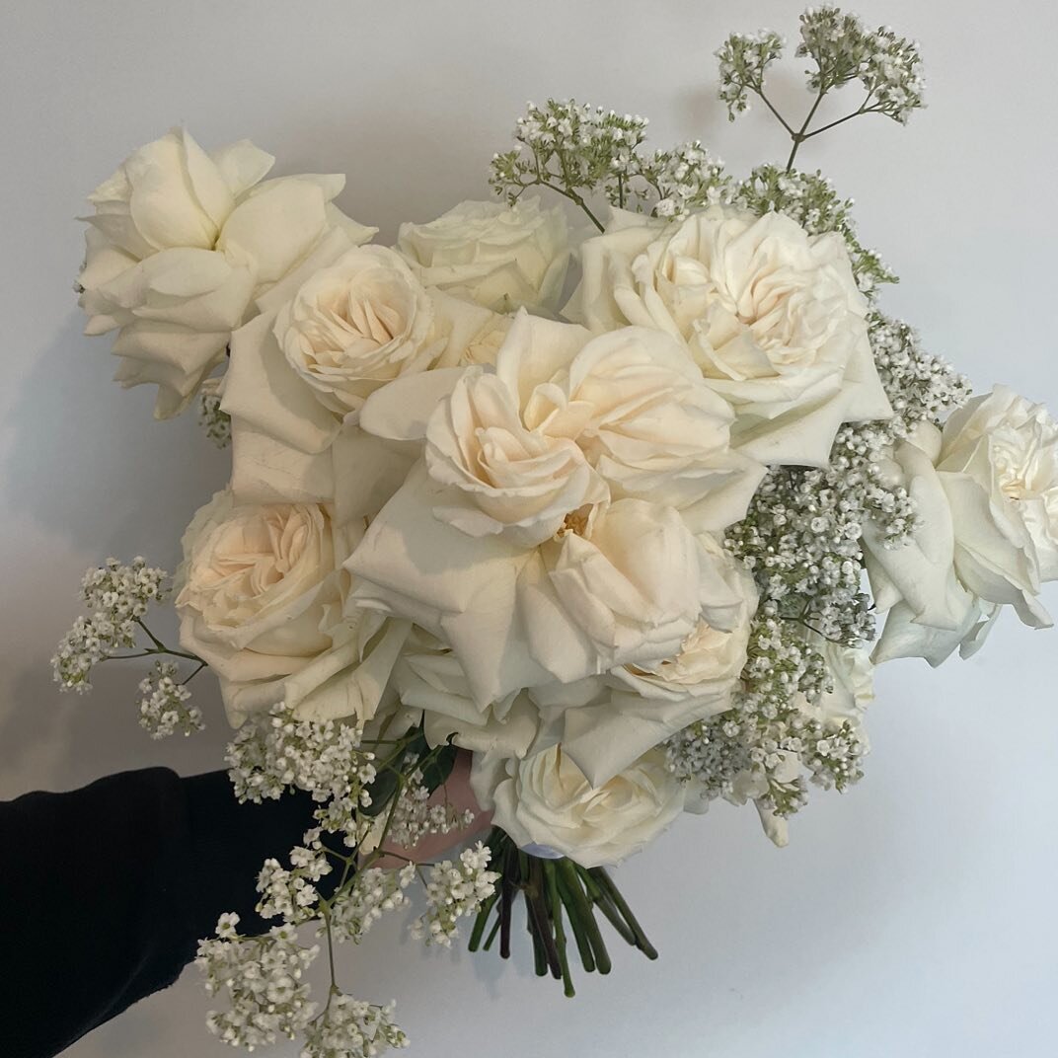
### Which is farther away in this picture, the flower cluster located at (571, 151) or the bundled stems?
The bundled stems.

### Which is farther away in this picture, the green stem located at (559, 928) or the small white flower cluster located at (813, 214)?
The green stem.

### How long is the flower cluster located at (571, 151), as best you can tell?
5.4 cm.

